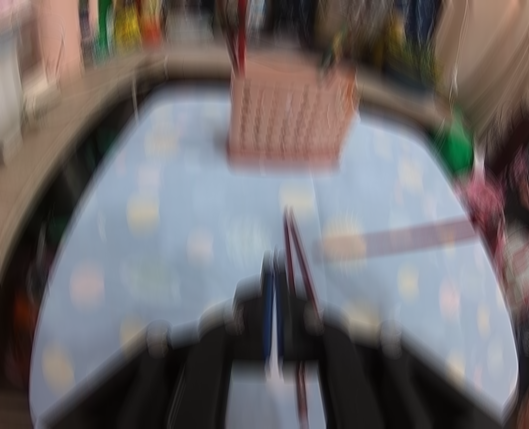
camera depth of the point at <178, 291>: 23.8cm
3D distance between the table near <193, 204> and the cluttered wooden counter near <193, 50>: 57.1cm
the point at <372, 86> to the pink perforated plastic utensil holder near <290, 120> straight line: 51.3cm
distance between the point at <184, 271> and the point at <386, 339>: 22.7cm
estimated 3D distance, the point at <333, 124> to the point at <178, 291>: 29.9cm
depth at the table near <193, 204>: 30.7cm
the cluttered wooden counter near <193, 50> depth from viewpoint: 59.9cm
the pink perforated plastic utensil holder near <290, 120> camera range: 31.6cm
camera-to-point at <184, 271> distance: 25.3cm
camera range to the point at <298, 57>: 67.9cm
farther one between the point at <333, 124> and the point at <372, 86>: the point at <372, 86>
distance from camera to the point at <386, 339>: 6.4cm
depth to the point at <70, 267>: 22.3cm
